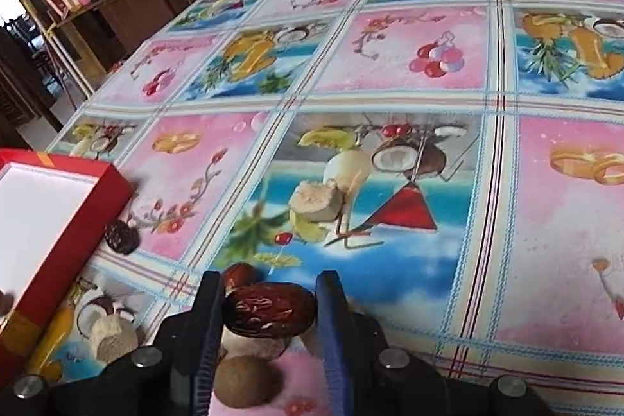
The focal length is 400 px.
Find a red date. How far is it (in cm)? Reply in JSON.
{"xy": [259, 311], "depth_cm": 11.0}
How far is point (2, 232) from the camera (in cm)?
31.8
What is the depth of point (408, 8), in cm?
31.4
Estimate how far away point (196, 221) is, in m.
0.236
